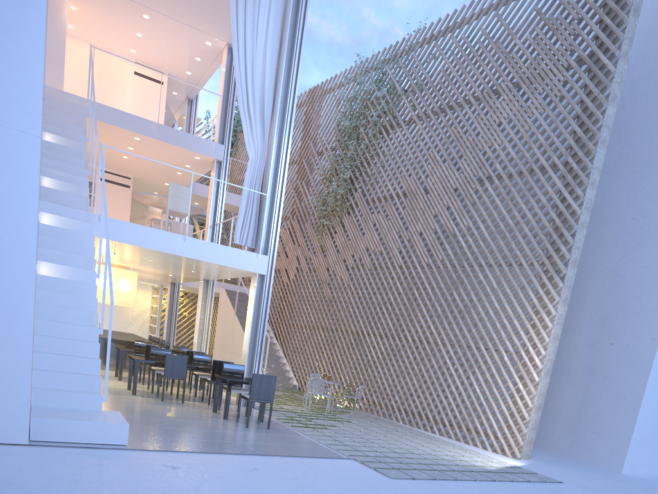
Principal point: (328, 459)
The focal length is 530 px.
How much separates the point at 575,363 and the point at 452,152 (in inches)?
95.9

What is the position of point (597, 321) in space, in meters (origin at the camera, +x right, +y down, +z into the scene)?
(2.60, -1.34, 5.11)

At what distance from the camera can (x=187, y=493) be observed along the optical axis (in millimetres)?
2282

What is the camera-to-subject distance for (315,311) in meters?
7.24

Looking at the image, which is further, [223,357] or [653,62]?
[223,357]

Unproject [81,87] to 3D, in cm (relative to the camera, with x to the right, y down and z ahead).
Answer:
(-300, -451, 641)

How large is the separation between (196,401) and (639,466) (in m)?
4.17

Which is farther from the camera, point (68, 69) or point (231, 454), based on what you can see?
point (68, 69)

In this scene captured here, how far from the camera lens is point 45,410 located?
2849 millimetres

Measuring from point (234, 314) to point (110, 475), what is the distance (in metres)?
6.13

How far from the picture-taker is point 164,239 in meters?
4.35

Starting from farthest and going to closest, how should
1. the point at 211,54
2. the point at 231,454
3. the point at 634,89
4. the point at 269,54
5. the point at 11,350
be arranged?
the point at 211,54, the point at 634,89, the point at 269,54, the point at 231,454, the point at 11,350

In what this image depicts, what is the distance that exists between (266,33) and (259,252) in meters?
1.75

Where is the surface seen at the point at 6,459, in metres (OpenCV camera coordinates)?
(-1.43, 0.00, 2.34)

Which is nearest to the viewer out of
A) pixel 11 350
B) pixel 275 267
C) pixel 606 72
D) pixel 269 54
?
pixel 11 350

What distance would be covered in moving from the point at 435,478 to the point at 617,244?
3.38 m

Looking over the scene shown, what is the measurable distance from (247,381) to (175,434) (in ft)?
3.41

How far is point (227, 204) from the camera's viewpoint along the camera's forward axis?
8227mm

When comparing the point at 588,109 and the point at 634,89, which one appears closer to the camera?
the point at 588,109

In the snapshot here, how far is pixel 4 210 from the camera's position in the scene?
231 centimetres

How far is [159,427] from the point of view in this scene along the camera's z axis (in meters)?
3.49

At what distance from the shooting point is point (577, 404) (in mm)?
5263

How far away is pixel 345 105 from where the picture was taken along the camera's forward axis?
6.81m
